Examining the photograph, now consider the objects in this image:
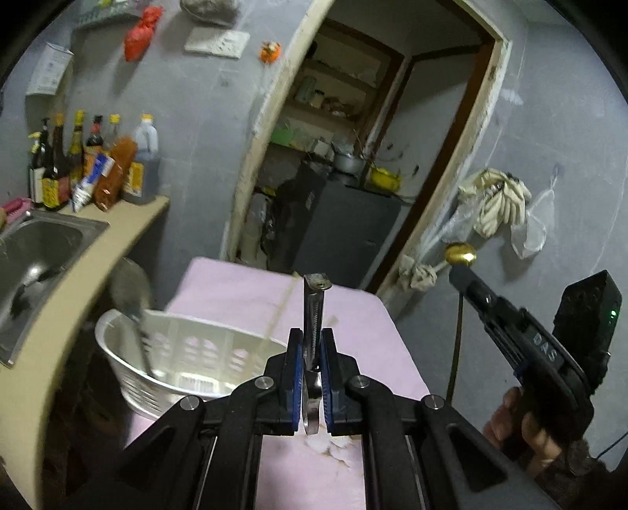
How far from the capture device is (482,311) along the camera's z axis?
14.5 cm

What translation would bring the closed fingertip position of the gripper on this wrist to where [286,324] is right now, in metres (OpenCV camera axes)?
(-0.041, 0.053, 0.282)

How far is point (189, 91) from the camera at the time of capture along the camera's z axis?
46.5cm

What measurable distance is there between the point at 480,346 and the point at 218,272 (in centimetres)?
85.2

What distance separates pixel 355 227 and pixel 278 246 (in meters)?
0.60

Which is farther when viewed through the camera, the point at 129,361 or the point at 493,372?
the point at 493,372

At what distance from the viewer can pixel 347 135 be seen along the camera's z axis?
1.81 m

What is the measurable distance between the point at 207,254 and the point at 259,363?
0.64m

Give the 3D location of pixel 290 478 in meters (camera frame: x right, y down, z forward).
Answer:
(-0.023, 0.239, 0.206)

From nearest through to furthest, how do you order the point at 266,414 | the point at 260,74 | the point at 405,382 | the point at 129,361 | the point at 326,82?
the point at 266,414 → the point at 129,361 → the point at 405,382 → the point at 260,74 → the point at 326,82

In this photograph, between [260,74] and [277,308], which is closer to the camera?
[277,308]

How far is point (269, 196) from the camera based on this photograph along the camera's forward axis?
1.80 meters

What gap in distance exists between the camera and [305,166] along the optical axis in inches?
53.12

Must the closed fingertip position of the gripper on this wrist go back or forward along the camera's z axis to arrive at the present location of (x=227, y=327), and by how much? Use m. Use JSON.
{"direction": "forward", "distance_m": 0.089}

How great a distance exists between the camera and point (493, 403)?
0.55m

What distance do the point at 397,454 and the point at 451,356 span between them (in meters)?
0.95

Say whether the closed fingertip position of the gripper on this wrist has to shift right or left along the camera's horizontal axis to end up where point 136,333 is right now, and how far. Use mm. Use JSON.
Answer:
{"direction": "left", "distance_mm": 167}

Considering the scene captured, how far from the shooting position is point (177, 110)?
0.49 metres

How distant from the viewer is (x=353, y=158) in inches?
52.08

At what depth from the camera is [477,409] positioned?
1.944ft

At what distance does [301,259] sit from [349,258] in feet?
0.94

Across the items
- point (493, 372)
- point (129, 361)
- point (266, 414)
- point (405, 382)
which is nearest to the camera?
point (266, 414)

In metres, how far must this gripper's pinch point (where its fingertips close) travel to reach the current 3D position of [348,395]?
0.06

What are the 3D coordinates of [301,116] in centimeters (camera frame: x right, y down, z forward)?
(-6.9, -127.3, 166.3)

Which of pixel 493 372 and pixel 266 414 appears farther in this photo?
pixel 493 372

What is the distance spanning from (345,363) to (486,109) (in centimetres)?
109.5

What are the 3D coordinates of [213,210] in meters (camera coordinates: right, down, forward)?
(-0.304, -0.199, 0.701)
